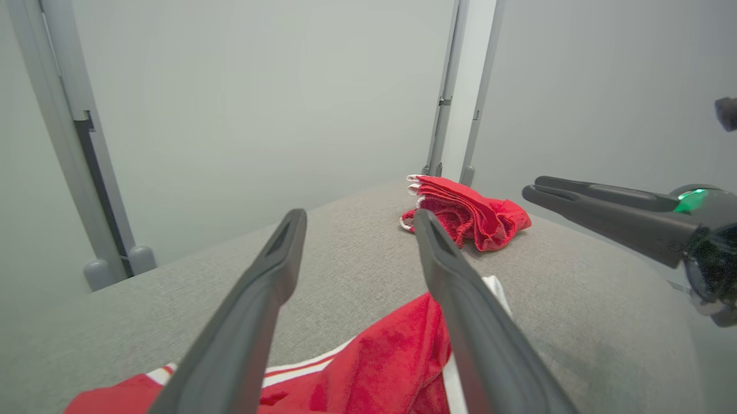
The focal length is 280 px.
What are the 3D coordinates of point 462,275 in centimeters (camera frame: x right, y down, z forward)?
(2.5, 2.0, 7.5)

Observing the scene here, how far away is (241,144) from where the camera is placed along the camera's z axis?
614 mm

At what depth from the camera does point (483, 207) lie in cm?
35.2

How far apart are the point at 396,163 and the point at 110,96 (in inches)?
30.87

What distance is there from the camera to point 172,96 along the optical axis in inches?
19.47

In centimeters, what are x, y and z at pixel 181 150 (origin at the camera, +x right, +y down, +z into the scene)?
(-35.9, -9.4, 53.5)

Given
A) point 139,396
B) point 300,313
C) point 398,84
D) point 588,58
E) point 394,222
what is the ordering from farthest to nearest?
1. point 398,84
2. point 588,58
3. point 394,222
4. point 300,313
5. point 139,396

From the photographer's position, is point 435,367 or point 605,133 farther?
point 605,133

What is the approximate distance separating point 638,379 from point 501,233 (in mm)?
182

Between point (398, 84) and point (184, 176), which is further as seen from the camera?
point (398, 84)

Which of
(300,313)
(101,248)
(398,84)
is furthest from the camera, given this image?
(398,84)

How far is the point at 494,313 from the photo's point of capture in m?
0.064

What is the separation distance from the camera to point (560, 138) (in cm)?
74.8

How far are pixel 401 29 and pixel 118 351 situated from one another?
91.0 centimetres

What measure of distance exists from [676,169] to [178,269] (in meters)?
0.934

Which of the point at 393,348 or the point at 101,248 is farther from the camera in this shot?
the point at 101,248

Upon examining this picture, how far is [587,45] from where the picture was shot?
652 mm

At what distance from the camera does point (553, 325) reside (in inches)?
10.57

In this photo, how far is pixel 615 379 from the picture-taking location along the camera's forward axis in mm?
222

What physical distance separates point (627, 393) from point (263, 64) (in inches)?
28.36

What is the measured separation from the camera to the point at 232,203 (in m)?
0.646

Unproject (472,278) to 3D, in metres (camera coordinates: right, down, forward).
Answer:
(0.028, 0.021, 0.074)

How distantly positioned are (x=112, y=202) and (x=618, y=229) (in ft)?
2.253
